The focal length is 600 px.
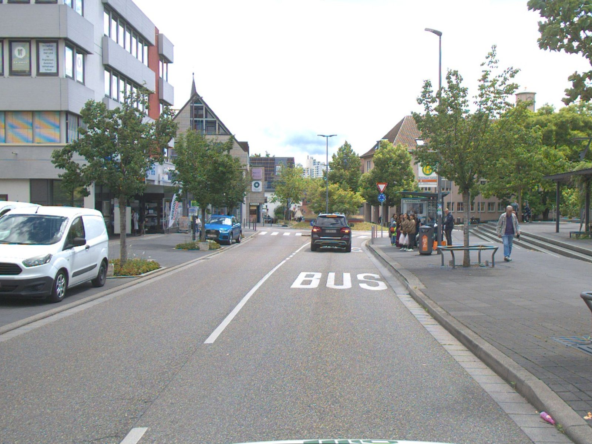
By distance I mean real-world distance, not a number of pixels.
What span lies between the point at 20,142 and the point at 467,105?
24732 millimetres

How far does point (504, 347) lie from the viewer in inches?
263

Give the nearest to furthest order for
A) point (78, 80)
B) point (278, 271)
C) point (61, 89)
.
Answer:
point (278, 271), point (61, 89), point (78, 80)

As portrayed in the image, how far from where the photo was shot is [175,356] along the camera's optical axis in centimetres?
686

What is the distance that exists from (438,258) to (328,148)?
33850 mm

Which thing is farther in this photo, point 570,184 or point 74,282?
point 570,184

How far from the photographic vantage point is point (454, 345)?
7369 mm

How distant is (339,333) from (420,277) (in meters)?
6.77

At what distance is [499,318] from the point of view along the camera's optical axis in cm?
868

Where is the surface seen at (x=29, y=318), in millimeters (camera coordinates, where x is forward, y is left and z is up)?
(9622, 4211, -1443)

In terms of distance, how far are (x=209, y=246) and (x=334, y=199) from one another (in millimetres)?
38238

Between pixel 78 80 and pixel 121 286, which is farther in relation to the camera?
pixel 78 80

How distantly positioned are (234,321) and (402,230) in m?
17.7

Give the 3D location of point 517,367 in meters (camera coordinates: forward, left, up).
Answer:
(5.78, -2.17, -1.36)

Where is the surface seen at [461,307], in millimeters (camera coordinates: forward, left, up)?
(9703, -2722, -1342)

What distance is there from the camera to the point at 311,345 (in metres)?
7.38

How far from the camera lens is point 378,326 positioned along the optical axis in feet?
28.5

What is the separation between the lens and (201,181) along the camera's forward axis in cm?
2822

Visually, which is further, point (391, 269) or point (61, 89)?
point (61, 89)

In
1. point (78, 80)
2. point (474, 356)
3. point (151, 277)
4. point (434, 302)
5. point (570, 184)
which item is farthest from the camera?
point (78, 80)

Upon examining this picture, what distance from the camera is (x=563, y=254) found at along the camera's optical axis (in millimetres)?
20517

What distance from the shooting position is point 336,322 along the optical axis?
9056mm

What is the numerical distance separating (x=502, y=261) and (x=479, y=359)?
12.8m
